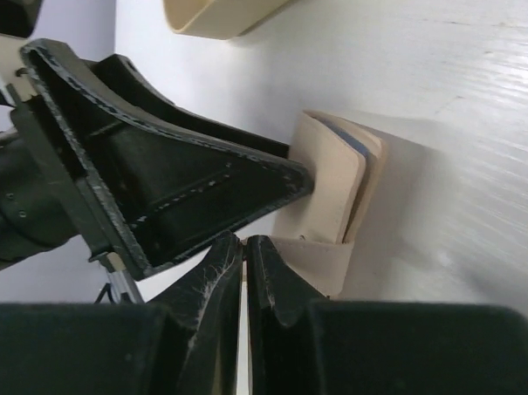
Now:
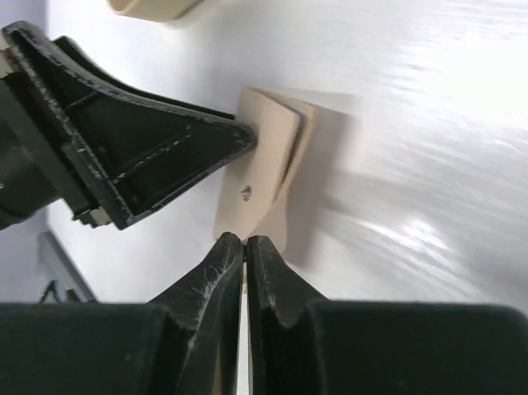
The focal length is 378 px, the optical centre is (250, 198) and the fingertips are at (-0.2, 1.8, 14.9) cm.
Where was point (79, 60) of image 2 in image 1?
[119, 82]
